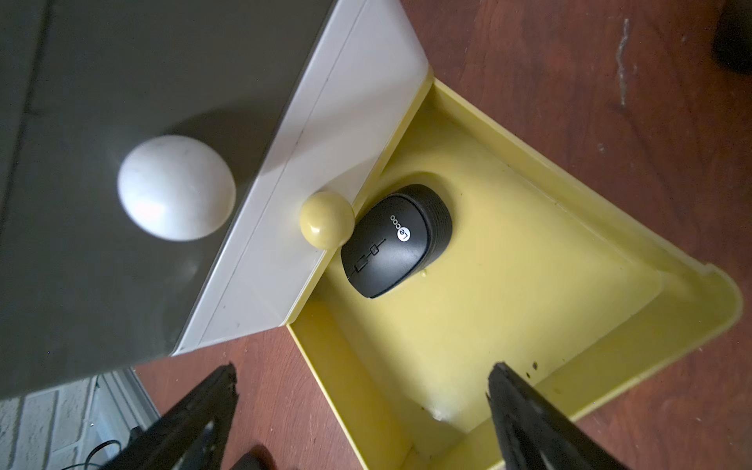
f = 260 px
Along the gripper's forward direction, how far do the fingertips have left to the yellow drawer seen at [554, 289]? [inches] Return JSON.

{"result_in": 2.9}

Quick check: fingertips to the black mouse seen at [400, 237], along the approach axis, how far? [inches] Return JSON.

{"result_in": 4.1}

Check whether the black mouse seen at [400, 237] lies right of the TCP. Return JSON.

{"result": true}

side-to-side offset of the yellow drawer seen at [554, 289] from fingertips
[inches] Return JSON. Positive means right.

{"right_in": 4.8}

